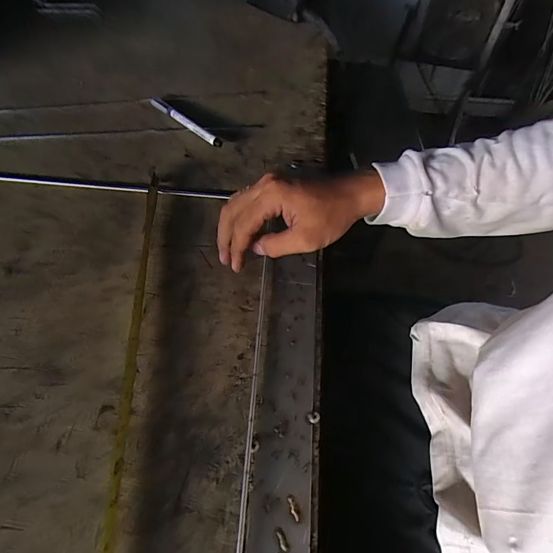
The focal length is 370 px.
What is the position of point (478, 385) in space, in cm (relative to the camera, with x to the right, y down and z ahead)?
(15.5, 8.3, 28.1)

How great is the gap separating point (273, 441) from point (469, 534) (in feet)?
0.505

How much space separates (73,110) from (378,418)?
55.2 centimetres

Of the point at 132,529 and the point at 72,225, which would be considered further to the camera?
the point at 72,225

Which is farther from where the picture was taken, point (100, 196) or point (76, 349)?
point (100, 196)

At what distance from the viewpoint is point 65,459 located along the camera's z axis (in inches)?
11.53

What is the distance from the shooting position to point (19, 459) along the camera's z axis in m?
0.291

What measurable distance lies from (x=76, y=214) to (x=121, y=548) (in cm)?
33.0

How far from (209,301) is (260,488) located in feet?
0.566

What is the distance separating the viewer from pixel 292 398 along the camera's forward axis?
1.071ft

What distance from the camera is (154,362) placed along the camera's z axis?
33.7 cm

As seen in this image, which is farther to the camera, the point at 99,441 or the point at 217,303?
the point at 217,303

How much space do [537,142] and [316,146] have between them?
0.261m

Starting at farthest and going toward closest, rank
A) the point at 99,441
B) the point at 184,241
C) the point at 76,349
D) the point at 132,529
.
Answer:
the point at 184,241 → the point at 76,349 → the point at 99,441 → the point at 132,529

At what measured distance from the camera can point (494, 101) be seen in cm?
176.4

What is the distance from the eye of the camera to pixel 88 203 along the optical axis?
42.8 centimetres

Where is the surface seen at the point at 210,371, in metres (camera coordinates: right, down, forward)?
(-0.060, 0.087, 0.337)

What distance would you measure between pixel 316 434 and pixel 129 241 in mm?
275

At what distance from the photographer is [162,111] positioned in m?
0.498

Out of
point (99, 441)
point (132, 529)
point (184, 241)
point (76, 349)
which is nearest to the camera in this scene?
point (132, 529)

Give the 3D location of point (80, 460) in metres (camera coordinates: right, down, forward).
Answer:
(-0.155, 0.146, 0.293)

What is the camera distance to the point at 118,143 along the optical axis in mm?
479

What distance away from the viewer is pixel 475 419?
0.279 m
